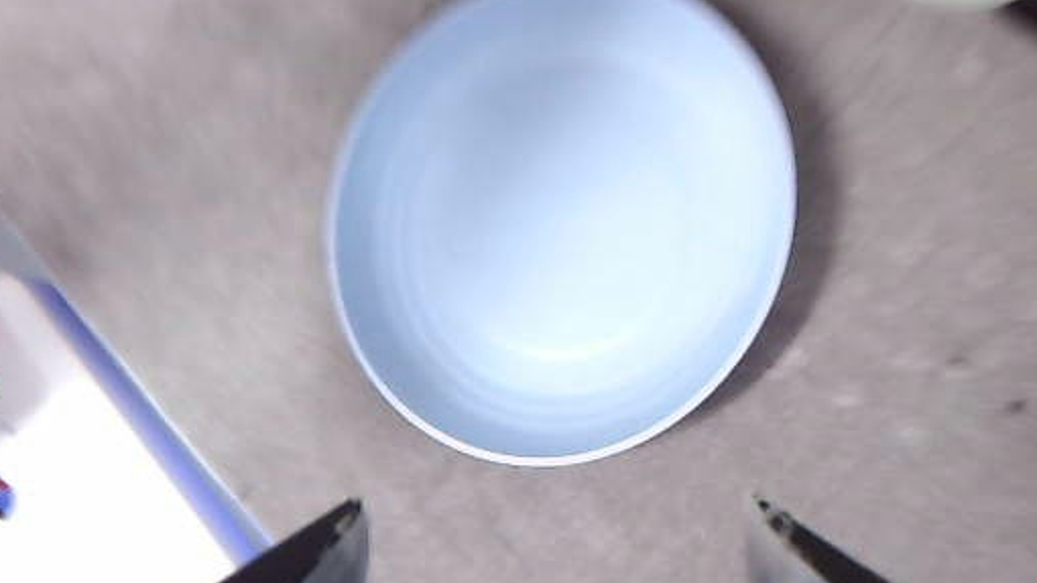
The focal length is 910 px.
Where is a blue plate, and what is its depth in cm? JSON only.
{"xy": [560, 208], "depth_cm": 38.3}
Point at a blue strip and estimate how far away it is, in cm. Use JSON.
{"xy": [212, 494], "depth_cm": 43.9}
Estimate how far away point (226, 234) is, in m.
0.45
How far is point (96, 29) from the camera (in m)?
0.49
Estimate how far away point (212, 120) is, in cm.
45.4
